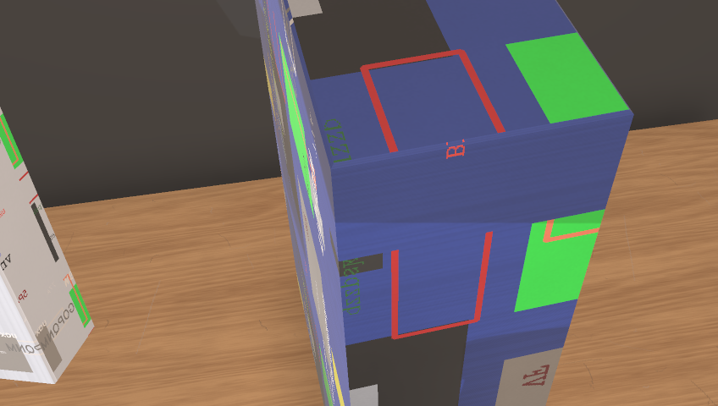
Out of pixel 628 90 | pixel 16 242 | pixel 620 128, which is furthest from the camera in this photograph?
pixel 628 90

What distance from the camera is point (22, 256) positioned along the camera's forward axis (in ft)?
0.755

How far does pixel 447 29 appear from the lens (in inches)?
6.72

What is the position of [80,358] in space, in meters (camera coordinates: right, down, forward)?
(-0.160, 0.089, 0.458)

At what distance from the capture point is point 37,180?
535 mm

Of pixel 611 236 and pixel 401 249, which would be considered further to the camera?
pixel 611 236

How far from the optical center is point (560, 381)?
43.8 cm

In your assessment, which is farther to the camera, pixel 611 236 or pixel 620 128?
pixel 611 236

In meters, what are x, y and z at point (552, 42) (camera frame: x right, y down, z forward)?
(0.040, -0.034, 0.166)

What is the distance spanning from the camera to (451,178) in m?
0.154

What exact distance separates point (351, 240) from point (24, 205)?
0.386ft

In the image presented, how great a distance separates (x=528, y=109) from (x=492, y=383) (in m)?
0.097

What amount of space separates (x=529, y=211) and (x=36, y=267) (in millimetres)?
150

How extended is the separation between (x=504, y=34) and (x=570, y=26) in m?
0.014

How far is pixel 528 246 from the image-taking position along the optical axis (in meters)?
0.177

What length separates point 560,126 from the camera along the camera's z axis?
0.150m

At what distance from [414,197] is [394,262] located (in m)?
0.020

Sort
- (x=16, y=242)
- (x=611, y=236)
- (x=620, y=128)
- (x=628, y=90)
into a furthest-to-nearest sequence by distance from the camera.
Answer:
(x=628, y=90) → (x=611, y=236) → (x=16, y=242) → (x=620, y=128)

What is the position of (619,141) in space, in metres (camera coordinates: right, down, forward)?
(0.051, -0.012, 0.157)

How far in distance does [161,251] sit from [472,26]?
0.375 meters

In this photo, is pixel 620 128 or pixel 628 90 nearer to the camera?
pixel 620 128

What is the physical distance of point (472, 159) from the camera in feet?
0.497

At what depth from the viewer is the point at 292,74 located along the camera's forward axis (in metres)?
0.196
